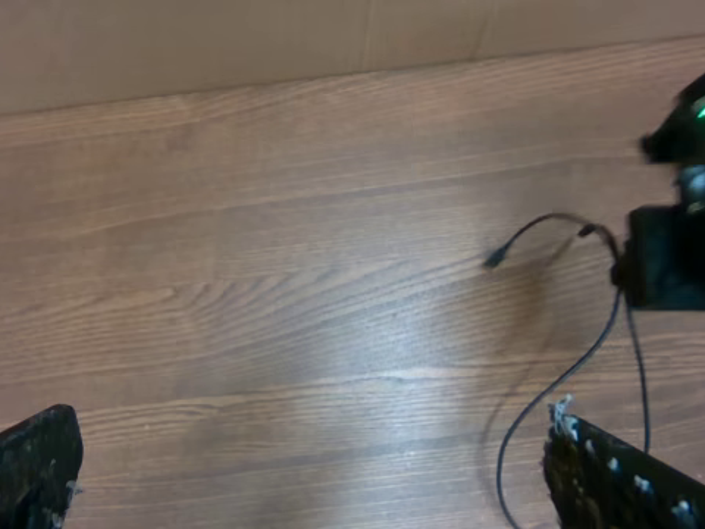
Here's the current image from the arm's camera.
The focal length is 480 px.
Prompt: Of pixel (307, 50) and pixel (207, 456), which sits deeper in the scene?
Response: Pixel (307, 50)

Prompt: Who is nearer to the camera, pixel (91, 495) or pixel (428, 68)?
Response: Pixel (91, 495)

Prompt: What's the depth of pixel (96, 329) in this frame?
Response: About 20.0 inches

